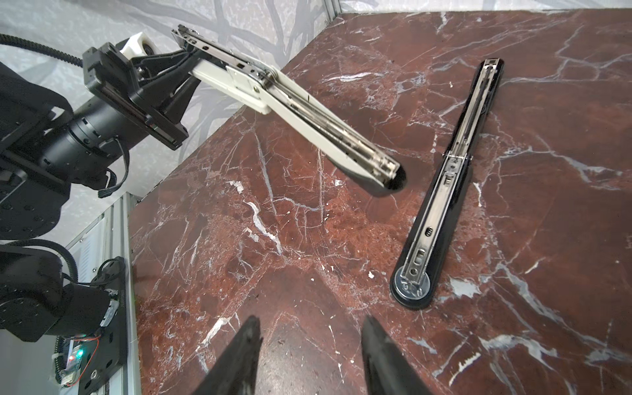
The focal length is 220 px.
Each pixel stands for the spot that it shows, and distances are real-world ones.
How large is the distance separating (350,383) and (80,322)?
0.37m

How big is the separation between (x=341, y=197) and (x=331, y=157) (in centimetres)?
12.2

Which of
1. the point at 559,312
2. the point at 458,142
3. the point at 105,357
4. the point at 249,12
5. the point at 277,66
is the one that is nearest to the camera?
the point at 559,312

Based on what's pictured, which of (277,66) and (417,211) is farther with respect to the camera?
(277,66)

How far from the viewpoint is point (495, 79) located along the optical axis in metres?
0.25

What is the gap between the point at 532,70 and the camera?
26.7 cm

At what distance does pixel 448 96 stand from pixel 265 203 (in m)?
0.29

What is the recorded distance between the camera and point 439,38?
368mm

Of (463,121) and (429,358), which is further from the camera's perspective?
(463,121)

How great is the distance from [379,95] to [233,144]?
301 millimetres

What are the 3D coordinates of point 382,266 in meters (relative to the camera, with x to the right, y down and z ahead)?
(0.076, 0.064, 0.228)

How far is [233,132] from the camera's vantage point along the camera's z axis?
0.50 meters

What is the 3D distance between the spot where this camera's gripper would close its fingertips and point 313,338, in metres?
0.15

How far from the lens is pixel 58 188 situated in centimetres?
24.3

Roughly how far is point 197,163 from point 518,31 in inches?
23.20

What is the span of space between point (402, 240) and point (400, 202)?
43 mm

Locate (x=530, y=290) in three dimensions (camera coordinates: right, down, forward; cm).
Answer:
(17.4, 6.7, 17.3)

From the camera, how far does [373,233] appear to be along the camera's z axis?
249mm

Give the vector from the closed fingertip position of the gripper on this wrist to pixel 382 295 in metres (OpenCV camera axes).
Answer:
(0.073, 0.036, 0.120)

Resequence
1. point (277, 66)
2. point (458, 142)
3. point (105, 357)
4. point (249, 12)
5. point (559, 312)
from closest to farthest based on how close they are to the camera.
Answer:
point (559, 312), point (458, 142), point (105, 357), point (249, 12), point (277, 66)

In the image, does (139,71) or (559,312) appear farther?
(139,71)

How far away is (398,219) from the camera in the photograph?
245 mm

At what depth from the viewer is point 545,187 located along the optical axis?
0.20 m

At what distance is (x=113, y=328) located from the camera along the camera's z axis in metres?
0.33

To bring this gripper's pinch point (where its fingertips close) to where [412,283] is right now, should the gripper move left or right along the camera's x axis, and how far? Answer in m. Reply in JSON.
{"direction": "right", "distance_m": 0.085}

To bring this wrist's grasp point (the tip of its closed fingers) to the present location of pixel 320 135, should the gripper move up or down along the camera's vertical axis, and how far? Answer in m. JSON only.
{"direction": "up", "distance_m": 0.096}

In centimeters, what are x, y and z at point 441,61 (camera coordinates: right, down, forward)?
(20.5, -19.8, 34.0)
